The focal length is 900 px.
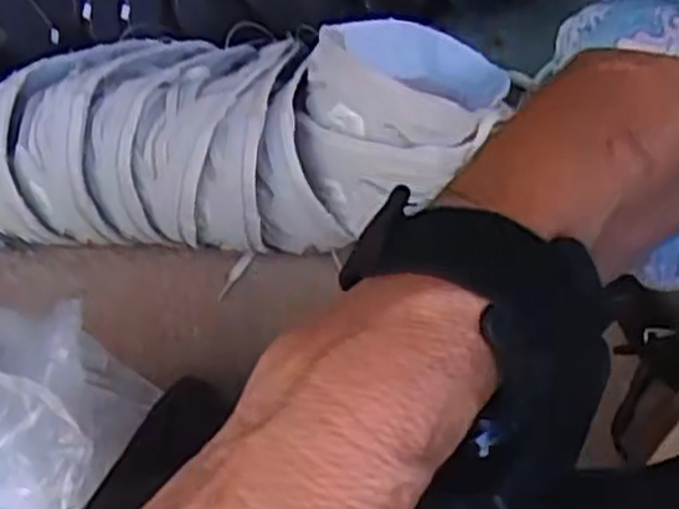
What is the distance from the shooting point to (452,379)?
0.643 feet

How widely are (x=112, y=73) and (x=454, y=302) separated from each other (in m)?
0.526

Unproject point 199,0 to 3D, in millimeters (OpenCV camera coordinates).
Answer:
(-112, -203, 718)

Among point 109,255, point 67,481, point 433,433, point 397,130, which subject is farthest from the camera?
point 109,255

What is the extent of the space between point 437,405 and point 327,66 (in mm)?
479

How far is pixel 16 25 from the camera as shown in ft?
2.357

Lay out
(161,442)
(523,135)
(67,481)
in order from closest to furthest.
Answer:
1. (523,135)
2. (67,481)
3. (161,442)

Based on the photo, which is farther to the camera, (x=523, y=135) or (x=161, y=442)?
(x=161, y=442)

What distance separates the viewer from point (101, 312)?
2.269ft

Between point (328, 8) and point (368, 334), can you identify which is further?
point (328, 8)

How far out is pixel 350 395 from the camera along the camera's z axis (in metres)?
0.191

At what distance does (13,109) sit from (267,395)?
20.40 inches

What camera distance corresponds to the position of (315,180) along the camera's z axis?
640mm

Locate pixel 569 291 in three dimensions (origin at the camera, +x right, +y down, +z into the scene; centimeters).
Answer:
(5.4, 0.9, 21.0)

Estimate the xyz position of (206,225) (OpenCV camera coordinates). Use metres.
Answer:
(-0.097, -0.021, 0.652)

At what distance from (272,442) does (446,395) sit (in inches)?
1.53

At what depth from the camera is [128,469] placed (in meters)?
0.442

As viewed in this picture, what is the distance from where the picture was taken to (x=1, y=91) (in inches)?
25.54

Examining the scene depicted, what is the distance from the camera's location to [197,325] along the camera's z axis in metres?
0.690

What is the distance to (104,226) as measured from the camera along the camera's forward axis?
665 millimetres

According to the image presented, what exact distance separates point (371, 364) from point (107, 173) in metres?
0.482

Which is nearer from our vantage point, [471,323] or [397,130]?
[471,323]

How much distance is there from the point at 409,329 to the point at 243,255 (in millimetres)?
493
